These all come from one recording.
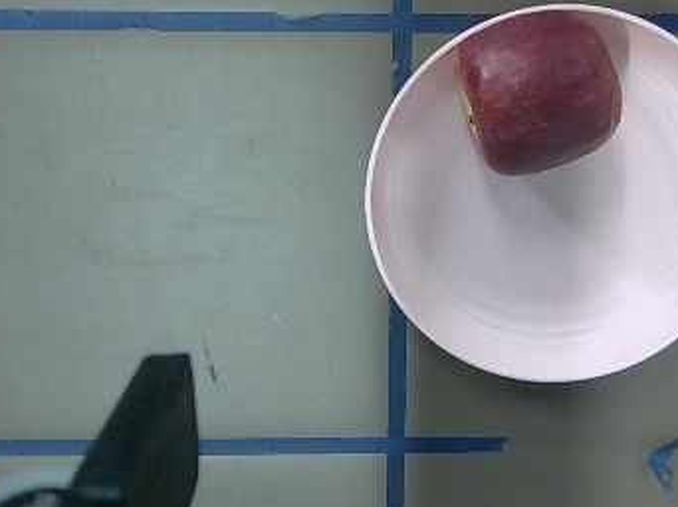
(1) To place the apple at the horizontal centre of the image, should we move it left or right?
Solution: left
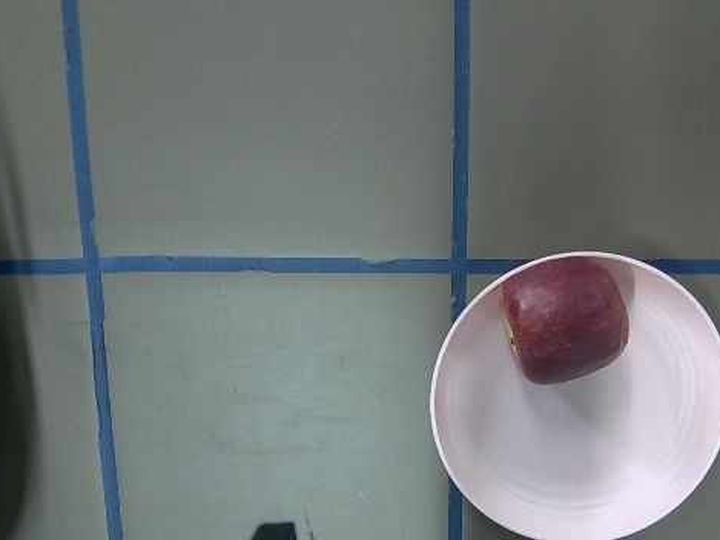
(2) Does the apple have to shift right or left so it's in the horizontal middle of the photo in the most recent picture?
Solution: left
